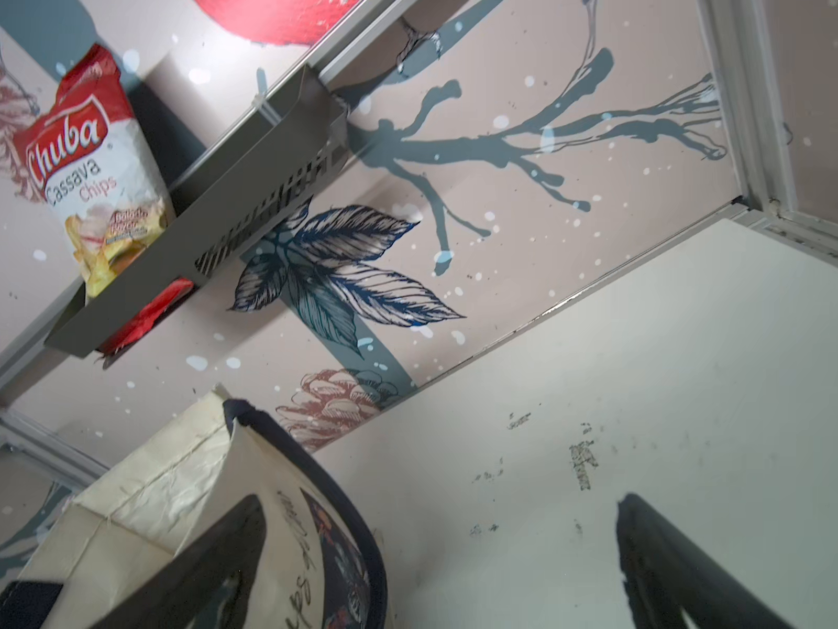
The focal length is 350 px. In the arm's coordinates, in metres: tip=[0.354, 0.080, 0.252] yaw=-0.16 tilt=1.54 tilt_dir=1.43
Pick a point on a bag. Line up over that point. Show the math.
Bag: at (169, 490)
Going straight down, the gripper lands: below the image
Gap right in the image ~ -0.316 m
Gap up in the image ~ 0.148 m
Image right, in the arm's axes = (cos(yaw), sin(yaw)) = (cos(-0.16), sin(-0.16)) = (0.987, -0.159)
Image up, in the arm's axes = (-sin(yaw), cos(yaw)) = (0.159, 0.987)
Move = gap right * image right + gap up * image up = -0.316 * (0.987, -0.159) + 0.148 * (0.159, 0.987) = (-0.288, 0.196) m
Target = tip + move = (0.354, 0.080) + (-0.288, 0.196) = (0.066, 0.276) m
Distance to move = sqrt((-0.288)**2 + 0.196**2) = 0.348 m
Lined up before the move (within 0.02 m)? 0.348 >= 0.02, so no
